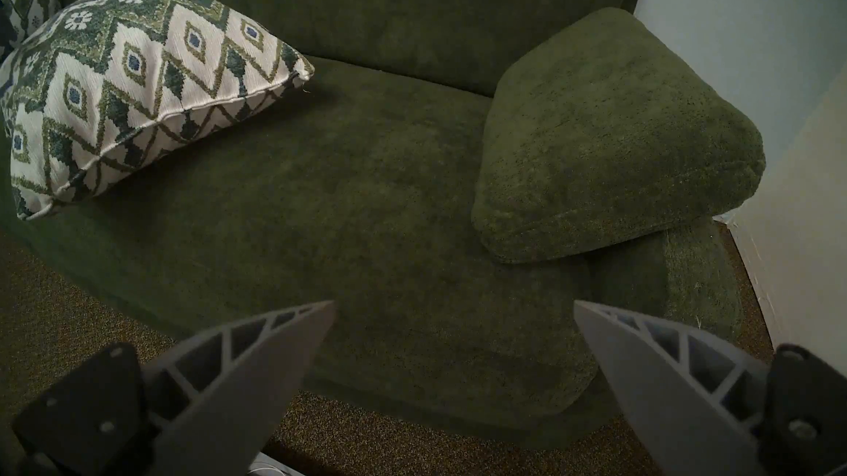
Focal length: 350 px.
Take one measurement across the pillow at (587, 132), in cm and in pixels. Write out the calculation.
Actual span ≈ 25.1 cm
Edges: (481, 163), (717, 95)
Apparent span = √((717 - 481)² + (163 - 95)²) = 246 px
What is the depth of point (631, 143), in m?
0.305
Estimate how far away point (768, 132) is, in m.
1.125
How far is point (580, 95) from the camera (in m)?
0.386
